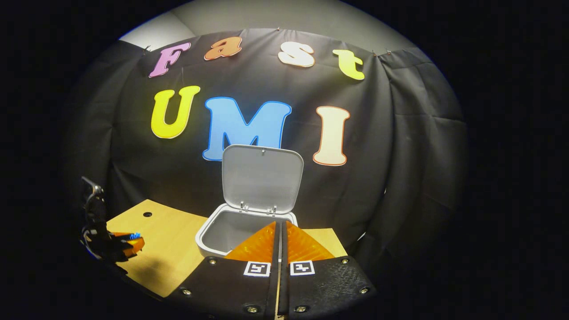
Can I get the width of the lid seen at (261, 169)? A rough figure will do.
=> 189 millimeters or so.
